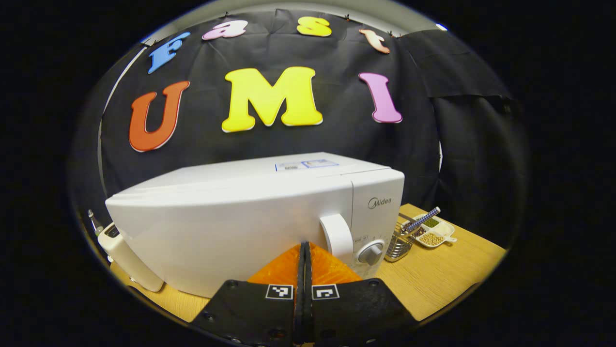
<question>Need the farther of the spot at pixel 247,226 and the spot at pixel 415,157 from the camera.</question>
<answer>spot at pixel 415,157</answer>
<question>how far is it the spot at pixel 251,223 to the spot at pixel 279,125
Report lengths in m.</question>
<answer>0.429</answer>
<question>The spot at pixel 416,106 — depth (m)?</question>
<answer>0.575</answer>
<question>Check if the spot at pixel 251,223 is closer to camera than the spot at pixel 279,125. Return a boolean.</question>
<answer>True</answer>
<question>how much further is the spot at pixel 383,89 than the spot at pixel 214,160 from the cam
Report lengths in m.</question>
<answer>0.111</answer>
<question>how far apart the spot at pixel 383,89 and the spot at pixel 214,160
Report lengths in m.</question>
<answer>0.742</answer>
